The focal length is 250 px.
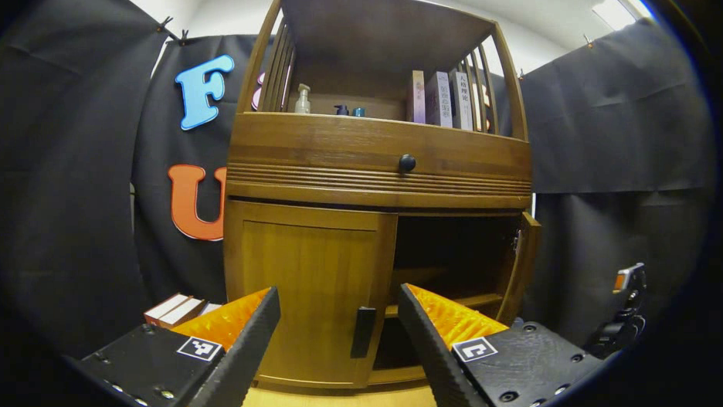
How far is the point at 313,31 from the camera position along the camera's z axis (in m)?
0.556

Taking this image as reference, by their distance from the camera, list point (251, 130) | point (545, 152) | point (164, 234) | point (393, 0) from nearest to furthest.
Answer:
point (251, 130) < point (393, 0) < point (164, 234) < point (545, 152)

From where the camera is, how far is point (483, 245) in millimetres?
541

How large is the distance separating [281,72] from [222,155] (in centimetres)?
39.1

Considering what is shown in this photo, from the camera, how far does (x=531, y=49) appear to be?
1181 millimetres

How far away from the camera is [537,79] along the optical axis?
918 mm

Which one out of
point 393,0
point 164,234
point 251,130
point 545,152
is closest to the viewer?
point 251,130

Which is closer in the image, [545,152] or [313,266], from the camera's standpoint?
[313,266]

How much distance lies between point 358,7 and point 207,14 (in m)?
1.086

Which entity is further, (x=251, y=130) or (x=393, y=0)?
(x=393, y=0)

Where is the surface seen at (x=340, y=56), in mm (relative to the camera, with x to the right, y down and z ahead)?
(-67, -562, 697)

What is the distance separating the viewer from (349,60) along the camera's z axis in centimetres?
72.1

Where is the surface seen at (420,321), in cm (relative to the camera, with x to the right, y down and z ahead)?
(3.0, 6.8, 11.0)

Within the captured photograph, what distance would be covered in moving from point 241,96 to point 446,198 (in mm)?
406

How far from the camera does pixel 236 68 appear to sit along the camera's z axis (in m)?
0.767

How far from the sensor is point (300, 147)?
35.5 centimetres

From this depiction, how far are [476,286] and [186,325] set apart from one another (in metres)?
0.575

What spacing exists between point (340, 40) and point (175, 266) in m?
1.067

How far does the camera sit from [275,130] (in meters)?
0.350

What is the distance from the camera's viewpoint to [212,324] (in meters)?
0.090

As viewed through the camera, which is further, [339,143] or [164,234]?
[164,234]

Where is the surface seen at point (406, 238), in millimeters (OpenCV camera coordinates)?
(128, 113, 684)

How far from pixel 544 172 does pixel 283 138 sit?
1145 mm
